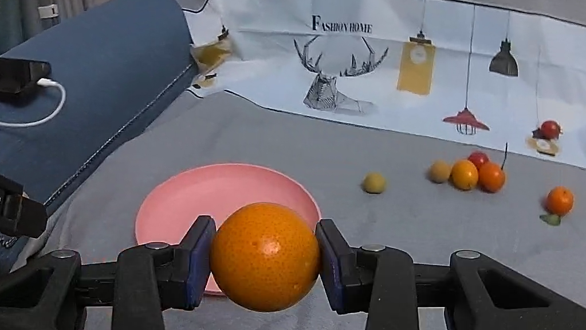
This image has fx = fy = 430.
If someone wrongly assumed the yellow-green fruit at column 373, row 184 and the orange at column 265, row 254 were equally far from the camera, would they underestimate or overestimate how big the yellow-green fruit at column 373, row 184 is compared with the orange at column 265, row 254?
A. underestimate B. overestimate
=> A
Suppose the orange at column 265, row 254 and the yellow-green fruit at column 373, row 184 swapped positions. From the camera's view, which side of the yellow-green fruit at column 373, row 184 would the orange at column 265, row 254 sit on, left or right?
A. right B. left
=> A
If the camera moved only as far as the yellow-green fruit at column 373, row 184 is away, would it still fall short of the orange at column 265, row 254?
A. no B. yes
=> A
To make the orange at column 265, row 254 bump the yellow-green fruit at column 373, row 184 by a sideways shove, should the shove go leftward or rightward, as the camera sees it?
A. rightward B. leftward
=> A
